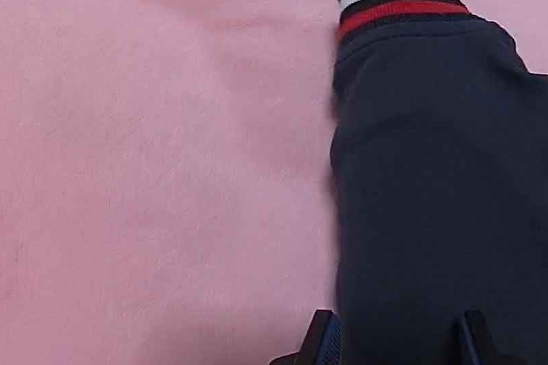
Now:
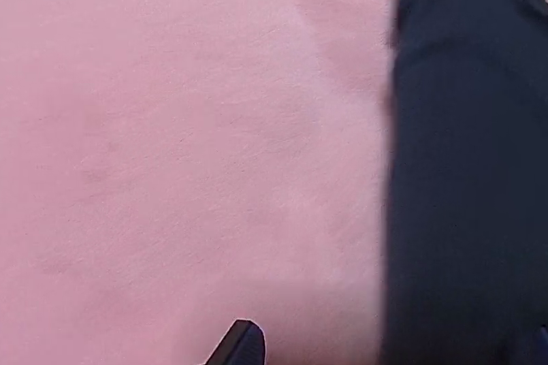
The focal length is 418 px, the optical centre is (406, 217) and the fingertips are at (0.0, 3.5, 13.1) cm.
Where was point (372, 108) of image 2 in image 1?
[306, 192]
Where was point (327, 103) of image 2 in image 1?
[254, 190]
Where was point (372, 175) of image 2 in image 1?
[313, 269]
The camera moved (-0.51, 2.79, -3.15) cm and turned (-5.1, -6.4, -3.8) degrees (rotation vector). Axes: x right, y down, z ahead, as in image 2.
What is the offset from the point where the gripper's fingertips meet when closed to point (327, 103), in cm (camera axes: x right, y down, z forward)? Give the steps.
In image 1: (254, 190)
Lens distortion: too large to triangulate
Depth by eye ≈ 20.5 cm
Right of the camera ≈ -4.0 cm
Down from the camera ≈ -5.8 cm
From the fingertips = (right, down, depth) - fingertips = (-4.0, -5.8, 20.5) - (0.0, 3.5, 13.1) = (-4.0, -9.3, 7.4) cm
Between the fingers? no
